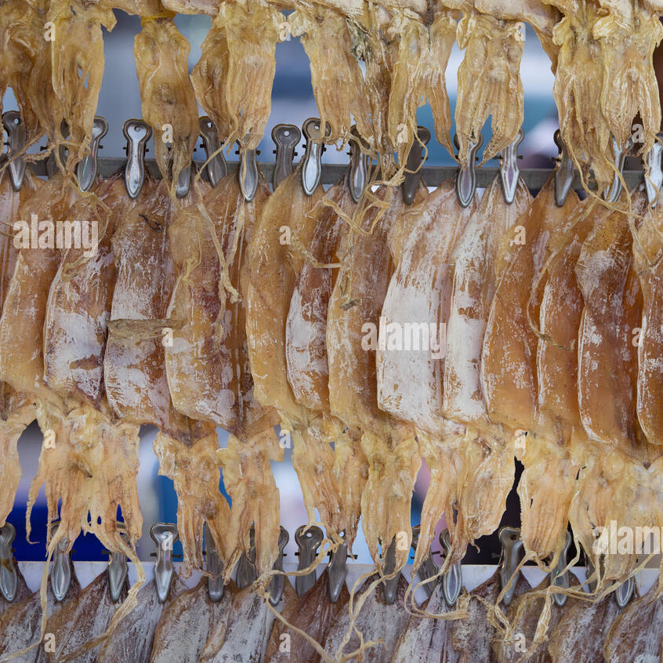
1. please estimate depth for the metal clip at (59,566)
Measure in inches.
29.5 inches.
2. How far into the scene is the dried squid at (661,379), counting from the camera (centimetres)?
68.1 centimetres.
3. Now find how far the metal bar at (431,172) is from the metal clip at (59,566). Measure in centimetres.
34.3 centimetres.
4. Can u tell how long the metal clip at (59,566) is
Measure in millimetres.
52 millimetres.
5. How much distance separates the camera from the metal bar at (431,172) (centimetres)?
71.4 centimetres.
